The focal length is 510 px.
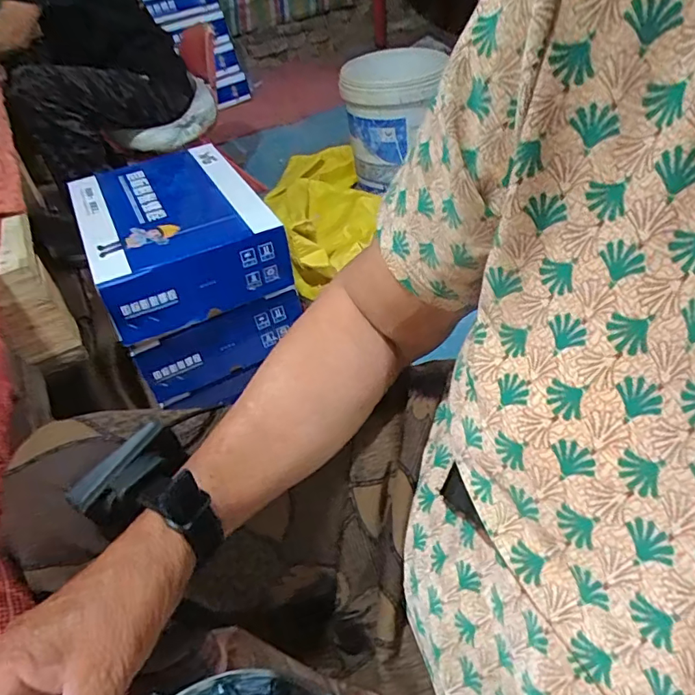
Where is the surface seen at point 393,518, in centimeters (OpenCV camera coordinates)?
(3.5, 12.9, 38.9)

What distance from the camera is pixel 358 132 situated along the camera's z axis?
1.481 meters

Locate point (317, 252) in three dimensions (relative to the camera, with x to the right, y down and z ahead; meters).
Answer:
(-0.073, -0.234, 1.260)

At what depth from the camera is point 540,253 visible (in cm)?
24.1

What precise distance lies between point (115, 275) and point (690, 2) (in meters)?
0.722

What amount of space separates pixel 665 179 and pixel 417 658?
13.24 inches

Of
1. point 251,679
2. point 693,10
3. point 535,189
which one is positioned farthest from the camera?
point 251,679

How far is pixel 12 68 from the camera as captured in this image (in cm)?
127.1

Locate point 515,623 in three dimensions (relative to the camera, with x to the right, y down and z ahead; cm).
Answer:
(8.7, 14.2, 26.4)

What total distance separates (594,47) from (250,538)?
0.360 m

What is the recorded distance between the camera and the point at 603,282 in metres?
0.221

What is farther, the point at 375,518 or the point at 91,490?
the point at 375,518

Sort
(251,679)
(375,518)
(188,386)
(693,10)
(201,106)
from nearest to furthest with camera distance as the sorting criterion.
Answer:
1. (693,10)
2. (375,518)
3. (251,679)
4. (188,386)
5. (201,106)

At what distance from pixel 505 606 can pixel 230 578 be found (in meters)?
0.212

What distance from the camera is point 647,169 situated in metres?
0.201

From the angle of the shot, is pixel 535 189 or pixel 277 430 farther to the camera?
pixel 277 430

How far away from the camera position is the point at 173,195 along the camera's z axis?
0.931 m

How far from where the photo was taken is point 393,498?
39.4 centimetres

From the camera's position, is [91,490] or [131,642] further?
[91,490]

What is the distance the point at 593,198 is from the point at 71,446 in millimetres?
355

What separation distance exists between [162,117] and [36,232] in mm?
502

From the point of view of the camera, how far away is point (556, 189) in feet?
0.744

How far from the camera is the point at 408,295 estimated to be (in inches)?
13.51
